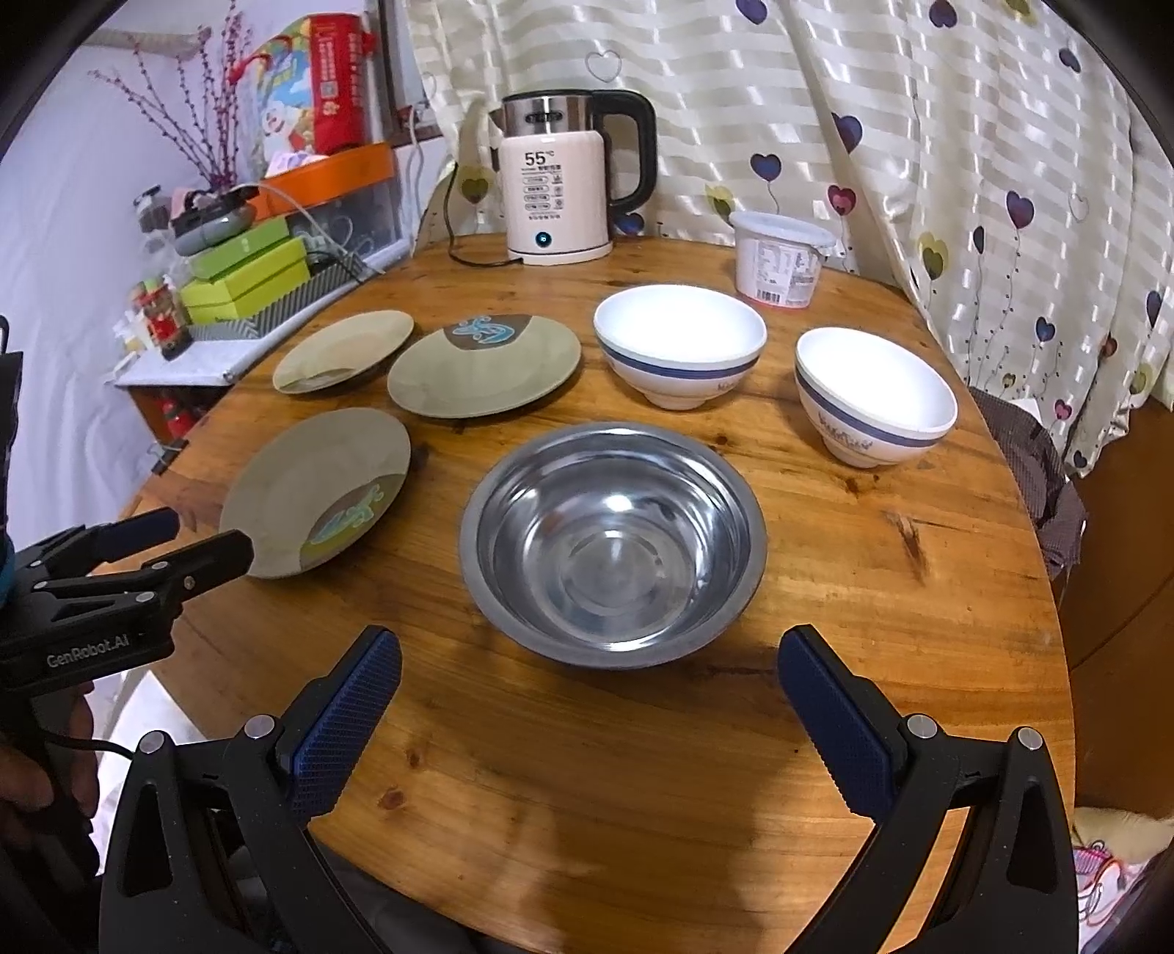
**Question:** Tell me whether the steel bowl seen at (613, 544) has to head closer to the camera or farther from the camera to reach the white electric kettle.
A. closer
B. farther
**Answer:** B.

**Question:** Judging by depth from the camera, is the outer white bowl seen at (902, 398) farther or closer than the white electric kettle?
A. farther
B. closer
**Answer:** B.

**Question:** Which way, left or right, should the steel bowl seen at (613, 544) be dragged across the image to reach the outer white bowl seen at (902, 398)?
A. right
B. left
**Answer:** A.

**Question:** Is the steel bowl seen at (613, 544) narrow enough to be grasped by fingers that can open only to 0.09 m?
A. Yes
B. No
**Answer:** B.

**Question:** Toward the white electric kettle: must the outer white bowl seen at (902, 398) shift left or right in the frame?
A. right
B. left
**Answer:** B.

